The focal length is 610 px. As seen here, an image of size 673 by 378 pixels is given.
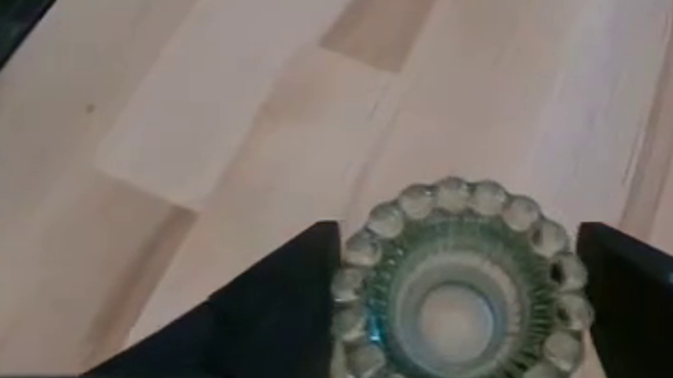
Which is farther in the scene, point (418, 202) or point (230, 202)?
point (230, 202)

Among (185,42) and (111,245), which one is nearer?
(111,245)

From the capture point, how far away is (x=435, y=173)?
7.35 inches

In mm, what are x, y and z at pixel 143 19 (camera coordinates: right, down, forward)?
(-68, -60, 221)

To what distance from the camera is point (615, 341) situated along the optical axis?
8.7 cm

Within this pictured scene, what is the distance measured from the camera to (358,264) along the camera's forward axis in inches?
3.72

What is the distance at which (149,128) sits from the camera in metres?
0.21

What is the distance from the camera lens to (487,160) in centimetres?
18.5

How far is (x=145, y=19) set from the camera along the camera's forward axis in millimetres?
221

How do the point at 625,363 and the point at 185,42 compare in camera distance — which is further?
the point at 185,42

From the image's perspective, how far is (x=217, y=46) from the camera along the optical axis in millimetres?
213

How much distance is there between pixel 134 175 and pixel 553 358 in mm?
151

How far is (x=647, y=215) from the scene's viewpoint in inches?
6.79

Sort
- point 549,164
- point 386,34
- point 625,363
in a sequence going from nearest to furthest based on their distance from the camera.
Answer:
1. point 625,363
2. point 549,164
3. point 386,34

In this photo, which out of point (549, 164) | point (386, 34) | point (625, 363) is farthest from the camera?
point (386, 34)

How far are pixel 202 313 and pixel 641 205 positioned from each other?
0.15 m

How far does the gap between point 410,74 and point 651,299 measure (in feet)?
0.44

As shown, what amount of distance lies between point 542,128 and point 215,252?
107 millimetres

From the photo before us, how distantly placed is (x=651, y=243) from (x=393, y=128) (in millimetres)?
85

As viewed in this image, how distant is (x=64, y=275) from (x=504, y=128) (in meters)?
0.14

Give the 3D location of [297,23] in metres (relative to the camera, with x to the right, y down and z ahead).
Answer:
(-0.013, -0.058, 0.212)

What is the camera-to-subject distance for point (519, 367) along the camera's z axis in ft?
0.30

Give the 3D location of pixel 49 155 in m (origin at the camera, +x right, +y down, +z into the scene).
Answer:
(-0.091, -0.011, 0.208)
